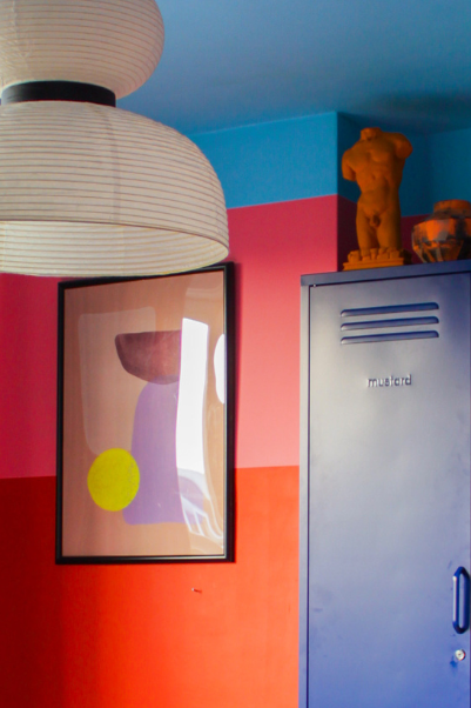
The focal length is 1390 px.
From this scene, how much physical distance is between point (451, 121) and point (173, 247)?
212 centimetres

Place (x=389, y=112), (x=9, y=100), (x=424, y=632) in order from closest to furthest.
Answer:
1. (x=9, y=100)
2. (x=424, y=632)
3. (x=389, y=112)

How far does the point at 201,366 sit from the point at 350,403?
0.73 metres

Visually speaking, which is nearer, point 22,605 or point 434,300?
point 434,300

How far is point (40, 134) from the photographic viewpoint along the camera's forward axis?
217cm

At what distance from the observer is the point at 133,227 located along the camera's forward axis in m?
2.44

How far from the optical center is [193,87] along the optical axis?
4.21 metres

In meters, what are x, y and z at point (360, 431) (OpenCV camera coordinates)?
(0.35, 0.22, 3.90)

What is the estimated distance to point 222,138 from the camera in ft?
15.2

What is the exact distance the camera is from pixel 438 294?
151 inches

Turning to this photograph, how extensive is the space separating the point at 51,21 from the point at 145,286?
7.70 ft

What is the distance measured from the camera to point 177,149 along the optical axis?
2.28 m

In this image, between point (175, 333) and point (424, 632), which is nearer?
point (424, 632)

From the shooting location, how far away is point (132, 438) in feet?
15.1

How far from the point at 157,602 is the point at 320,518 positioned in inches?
33.9

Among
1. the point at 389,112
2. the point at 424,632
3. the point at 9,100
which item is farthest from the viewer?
the point at 389,112

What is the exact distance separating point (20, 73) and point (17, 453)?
2725 millimetres

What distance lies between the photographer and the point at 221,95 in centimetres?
428

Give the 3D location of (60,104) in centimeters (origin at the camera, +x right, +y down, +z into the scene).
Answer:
(-28, -39, 223)

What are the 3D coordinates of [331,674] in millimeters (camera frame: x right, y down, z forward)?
(267, 886, 3809)

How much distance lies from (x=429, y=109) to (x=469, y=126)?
213 millimetres

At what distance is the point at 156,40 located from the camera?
2438 millimetres

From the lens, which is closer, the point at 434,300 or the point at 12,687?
the point at 434,300
